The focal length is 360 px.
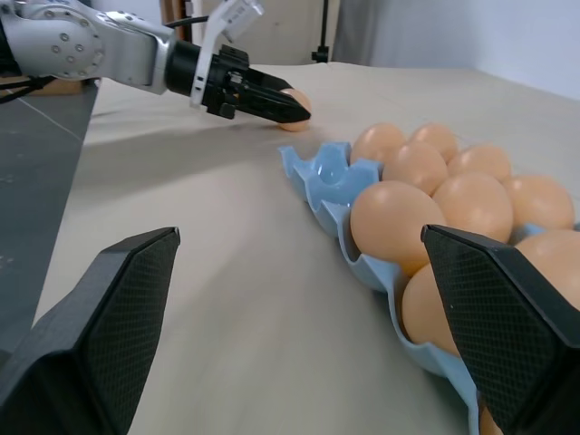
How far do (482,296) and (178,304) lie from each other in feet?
0.450

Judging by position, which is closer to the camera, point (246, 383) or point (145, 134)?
point (246, 383)

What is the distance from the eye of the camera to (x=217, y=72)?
0.323 meters

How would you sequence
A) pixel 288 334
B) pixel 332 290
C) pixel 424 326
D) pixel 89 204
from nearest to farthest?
pixel 424 326 → pixel 288 334 → pixel 332 290 → pixel 89 204

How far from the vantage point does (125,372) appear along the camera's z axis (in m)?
0.068

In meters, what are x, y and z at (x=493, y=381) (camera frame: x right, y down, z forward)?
(0.042, 0.034, 0.072)

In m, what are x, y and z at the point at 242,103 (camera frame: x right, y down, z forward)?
(-0.040, -0.105, 0.337)

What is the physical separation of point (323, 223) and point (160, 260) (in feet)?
0.463

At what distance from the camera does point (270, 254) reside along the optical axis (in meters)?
0.210

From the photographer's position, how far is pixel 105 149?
309 millimetres

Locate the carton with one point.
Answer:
(326, 181)

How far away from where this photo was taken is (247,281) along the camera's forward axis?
191 mm

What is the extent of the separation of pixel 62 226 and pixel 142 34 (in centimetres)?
18.4

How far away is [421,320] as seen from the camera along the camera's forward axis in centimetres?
13.4

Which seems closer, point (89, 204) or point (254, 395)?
point (254, 395)

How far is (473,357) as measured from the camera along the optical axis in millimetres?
79

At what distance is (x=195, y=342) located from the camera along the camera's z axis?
156mm

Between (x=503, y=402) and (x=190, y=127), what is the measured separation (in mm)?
350
